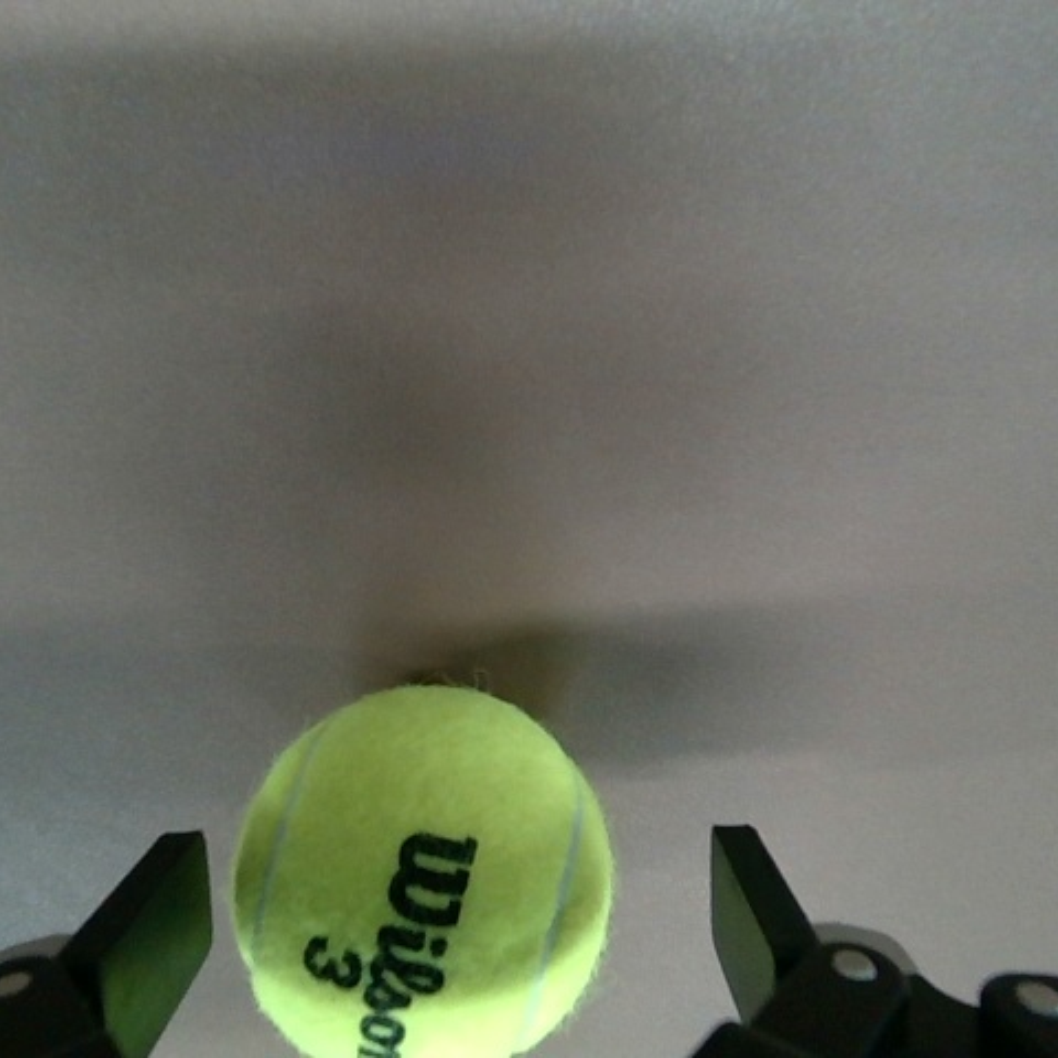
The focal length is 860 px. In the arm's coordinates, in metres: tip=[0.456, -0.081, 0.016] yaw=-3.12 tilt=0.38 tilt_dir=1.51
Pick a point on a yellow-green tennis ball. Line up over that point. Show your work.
Yellow-green tennis ball: pixel (426, 876)
Spot straight below the gripper: (469, 750)
Offset right in the image ≈ -0.001 m
Offset up in the image ≈ 0.026 m (as if seen from straight overhead; perspective puts the point's pixel below the landing spot)
Image right, in the arm's axes = (cos(yaw), sin(yaw)) = (cos(-3.12), sin(-3.12)) = (-1.000, -0.022)
Image up, in the arm's axes = (-sin(yaw), cos(yaw)) = (0.022, -1.000)
Move = offset right × image right + offset up × image up = -0.001 × (-1.000, -0.022) + 0.026 × (0.022, -1.000) = (0.002, -0.026) m
Goal = tip + move = (0.456, -0.081) + (0.002, -0.026) = (0.458, -0.107) m
Length of the move = √(0.002² + (-0.026)²) = 0.026 m
Already lined up (within 0.02 m)? 0.026 ≥ 0.02, so no
